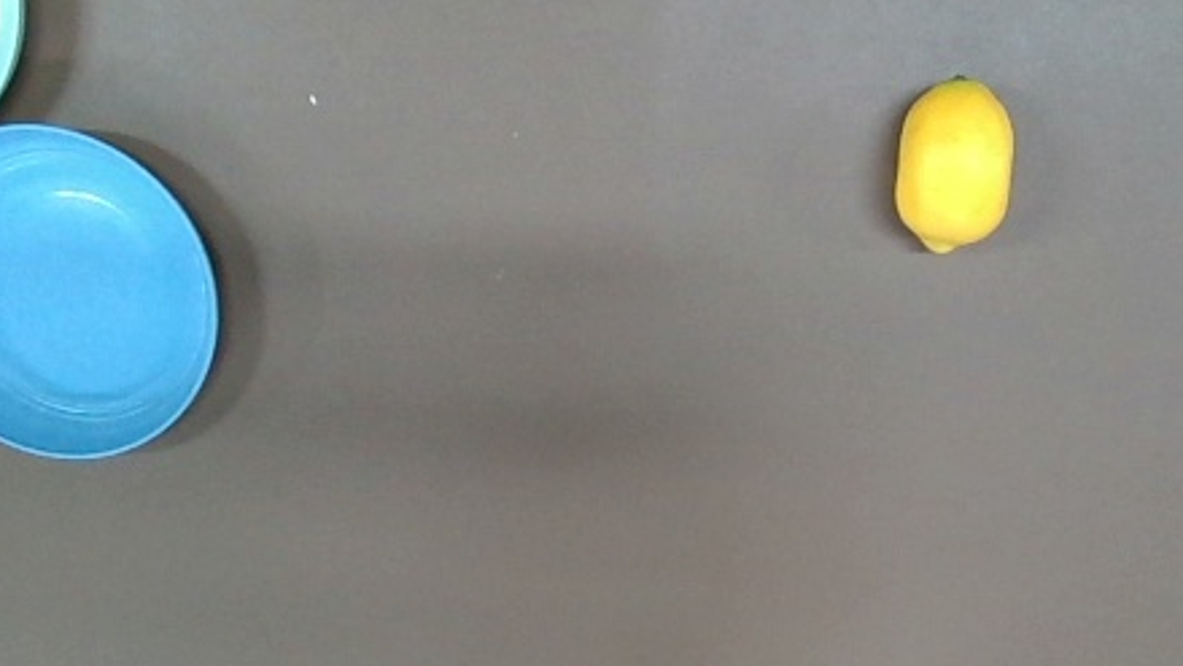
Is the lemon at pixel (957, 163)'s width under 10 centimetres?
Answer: Yes.
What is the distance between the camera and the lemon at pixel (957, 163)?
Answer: 53.0 centimetres.
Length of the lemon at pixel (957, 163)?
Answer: 8.9 centimetres.
